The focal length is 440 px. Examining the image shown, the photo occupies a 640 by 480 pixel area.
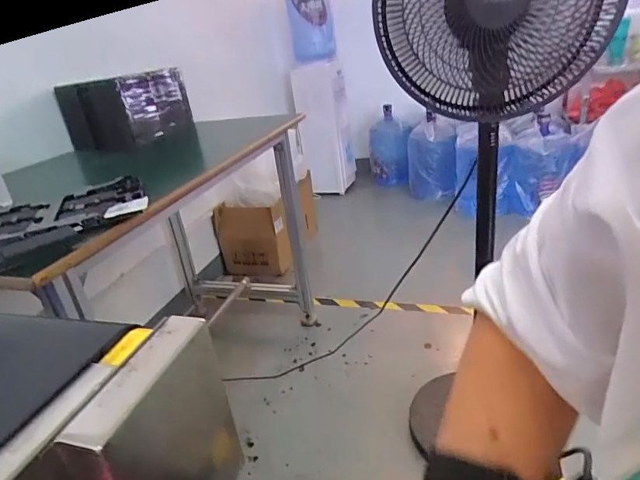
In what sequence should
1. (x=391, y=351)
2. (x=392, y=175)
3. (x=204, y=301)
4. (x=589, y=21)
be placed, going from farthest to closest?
(x=392, y=175)
(x=204, y=301)
(x=391, y=351)
(x=589, y=21)

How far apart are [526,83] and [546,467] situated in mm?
585

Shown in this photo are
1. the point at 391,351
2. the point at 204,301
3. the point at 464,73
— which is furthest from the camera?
the point at 204,301

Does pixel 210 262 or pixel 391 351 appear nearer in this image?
pixel 391 351

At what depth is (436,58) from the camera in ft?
2.376

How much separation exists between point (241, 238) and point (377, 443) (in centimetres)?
99.4

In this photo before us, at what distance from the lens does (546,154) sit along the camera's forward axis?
2076mm

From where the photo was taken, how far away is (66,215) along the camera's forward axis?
686mm

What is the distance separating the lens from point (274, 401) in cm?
132.5

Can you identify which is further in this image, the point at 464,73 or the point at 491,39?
the point at 464,73

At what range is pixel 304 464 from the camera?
3.725 feet

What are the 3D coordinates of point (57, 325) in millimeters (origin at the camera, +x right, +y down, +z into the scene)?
(-222, 72, 376)

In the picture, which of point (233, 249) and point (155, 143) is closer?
point (155, 143)

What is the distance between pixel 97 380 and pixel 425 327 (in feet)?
4.492

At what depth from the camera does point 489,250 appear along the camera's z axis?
0.947 meters

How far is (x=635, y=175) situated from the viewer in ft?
0.554

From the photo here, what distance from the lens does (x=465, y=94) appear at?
0.731 m

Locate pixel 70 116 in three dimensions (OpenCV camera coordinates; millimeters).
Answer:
(-661, -328, 1175)

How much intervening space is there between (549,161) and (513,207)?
0.271m

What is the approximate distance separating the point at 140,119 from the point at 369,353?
3.270 feet

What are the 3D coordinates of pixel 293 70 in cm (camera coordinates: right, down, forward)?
(-12.4, -80.8, 211.2)

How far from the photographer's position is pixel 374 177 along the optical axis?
259.9 centimetres

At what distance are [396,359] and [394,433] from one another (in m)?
0.288
